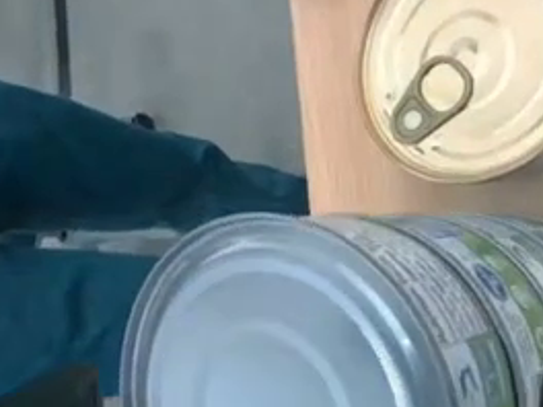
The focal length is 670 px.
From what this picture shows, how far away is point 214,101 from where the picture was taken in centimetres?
177.8

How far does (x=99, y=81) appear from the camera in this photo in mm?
2118

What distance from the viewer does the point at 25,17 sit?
2.414m

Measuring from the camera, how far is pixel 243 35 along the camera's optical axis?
1.715 meters

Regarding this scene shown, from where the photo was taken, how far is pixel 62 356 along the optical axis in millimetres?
661

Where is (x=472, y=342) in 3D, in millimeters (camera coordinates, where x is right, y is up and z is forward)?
(36, -25, 117)

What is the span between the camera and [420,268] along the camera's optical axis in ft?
0.409

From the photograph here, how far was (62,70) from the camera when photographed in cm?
225.8

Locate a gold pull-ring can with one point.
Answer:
(486, 42)

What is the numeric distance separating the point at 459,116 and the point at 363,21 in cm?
9.1

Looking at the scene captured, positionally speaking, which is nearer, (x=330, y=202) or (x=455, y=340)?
(x=455, y=340)

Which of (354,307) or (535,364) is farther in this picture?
(535,364)

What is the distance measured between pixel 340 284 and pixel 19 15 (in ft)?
8.506

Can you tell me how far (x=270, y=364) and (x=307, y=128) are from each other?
205mm

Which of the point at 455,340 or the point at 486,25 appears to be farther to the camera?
the point at 486,25

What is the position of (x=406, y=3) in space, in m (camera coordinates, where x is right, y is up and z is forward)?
(0.048, 0.070, 0.243)

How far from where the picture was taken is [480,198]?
26.3 centimetres

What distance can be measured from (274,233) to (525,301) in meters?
0.060
